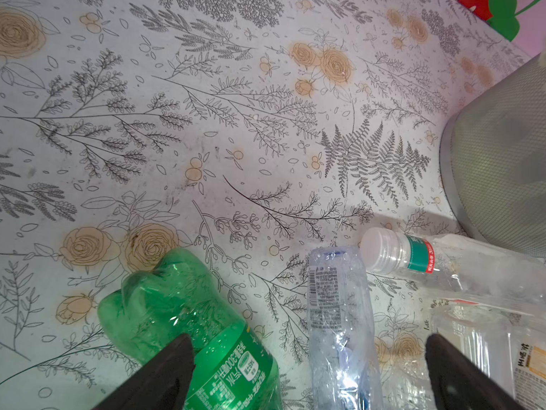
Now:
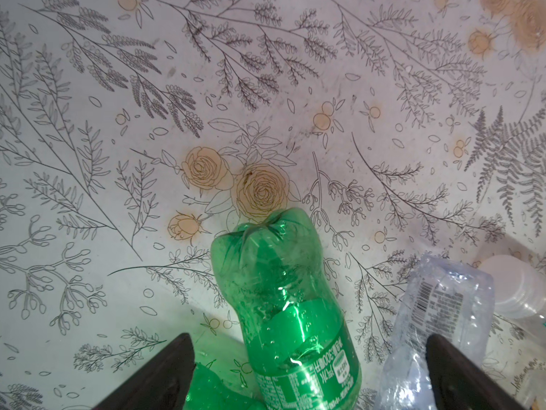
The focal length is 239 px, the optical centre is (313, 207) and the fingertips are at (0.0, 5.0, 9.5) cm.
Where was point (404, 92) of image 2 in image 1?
[258, 134]
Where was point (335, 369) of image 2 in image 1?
[241, 369]
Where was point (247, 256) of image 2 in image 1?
[133, 307]
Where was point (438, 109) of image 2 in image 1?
[289, 139]
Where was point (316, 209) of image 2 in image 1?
[209, 247]
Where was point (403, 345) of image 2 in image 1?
[311, 330]
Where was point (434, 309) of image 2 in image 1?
[320, 288]
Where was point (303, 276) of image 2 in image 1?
[196, 306]
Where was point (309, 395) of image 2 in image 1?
[221, 402]
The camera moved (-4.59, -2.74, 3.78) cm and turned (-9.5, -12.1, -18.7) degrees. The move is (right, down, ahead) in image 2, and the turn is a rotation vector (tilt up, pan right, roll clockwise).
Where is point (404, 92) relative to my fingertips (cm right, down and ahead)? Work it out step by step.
Same point in image 1: (258, 134)
Lens distortion: small
Without the rotation = (258, 134) rotated by (9.5, 12.1, 18.7) degrees = (341, 83)
Disparity in x = 341 - 404 = -63 px
Pixels from centre = 341 - 313 = 28 px
Depth = (focal length * move right - pixels from centre * move ahead) / disparity = (239 * (-4.59) - 28 * 3.78) / (-63) = (-1097.01 - 105.84) / (-63) = -1202.85 / (-63) = 19.1 cm
Right of the camera ~ 7.4 cm
Down from the camera ~ -8.7 cm
Offset = (right, down, depth) - fingertips = (7.4, -8.7, 19.1) - (0.0, 5.0, 9.5) = (7.4, -13.7, 9.6) cm
Between the fingers? no
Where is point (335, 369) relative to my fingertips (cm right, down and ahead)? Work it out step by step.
Same point in image 1: (241, 369)
Lens distortion: small
Without the rotation = (241, 369) rotated by (9.5, 12.1, 18.7) degrees = (261, 291)
Disparity in y = 291 - 369 = -78 px
Pixels from centre = 291 - 207 = 84 px
Depth = (focal length * move down - pixels from centre * move ahead) / disparity = (239 * (-2.74) - 84 * 3.78) / (-78) = (-654.86 - 317.52) / (-78) = -972.38 / (-78) = 12.5 cm
Right of the camera ~ 1.2 cm
Down from the camera ~ 7.9 cm
Offset = (right, down, depth) - fingertips = (1.2, 7.9, 12.5) - (0.0, 5.0, 9.5) = (1.2, 2.9, 3.0) cm
Between the fingers? no
